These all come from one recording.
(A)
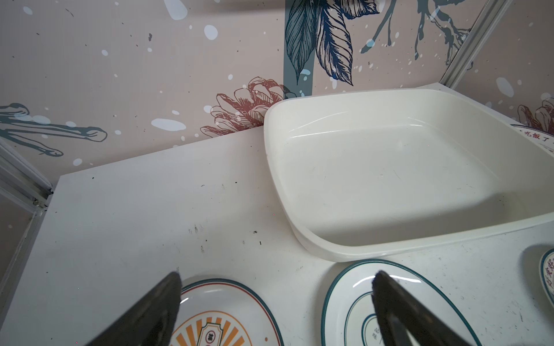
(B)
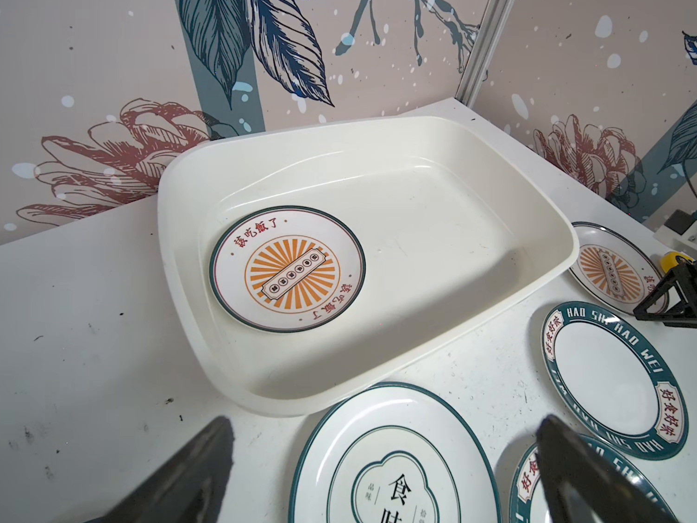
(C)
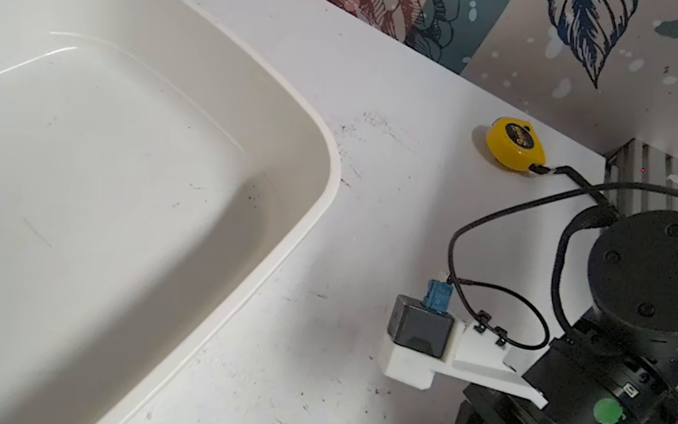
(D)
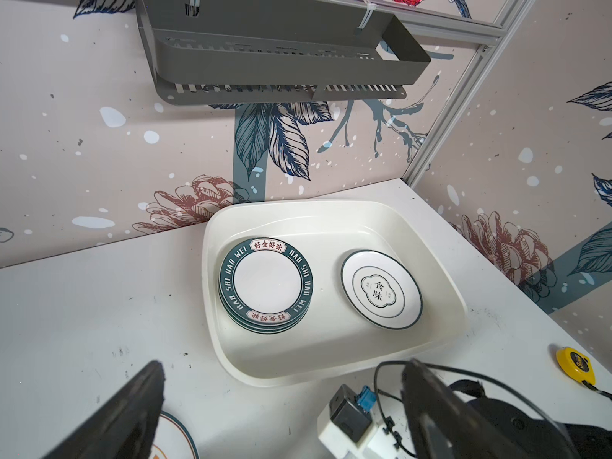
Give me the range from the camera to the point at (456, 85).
761 mm.
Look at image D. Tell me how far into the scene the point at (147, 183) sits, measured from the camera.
469 mm.
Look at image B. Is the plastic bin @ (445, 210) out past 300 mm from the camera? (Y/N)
Y.
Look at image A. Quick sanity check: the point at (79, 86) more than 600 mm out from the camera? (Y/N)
N.
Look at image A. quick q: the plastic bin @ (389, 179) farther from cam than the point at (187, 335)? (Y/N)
Y.
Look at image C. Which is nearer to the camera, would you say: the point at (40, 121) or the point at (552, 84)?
The point at (40, 121).
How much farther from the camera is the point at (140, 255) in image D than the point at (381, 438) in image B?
189 mm.
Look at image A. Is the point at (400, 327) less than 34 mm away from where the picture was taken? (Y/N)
N.
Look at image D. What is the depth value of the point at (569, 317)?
703 mm.
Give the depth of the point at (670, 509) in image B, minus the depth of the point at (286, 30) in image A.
-131 mm.
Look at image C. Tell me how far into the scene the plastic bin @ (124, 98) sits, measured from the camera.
469 mm.
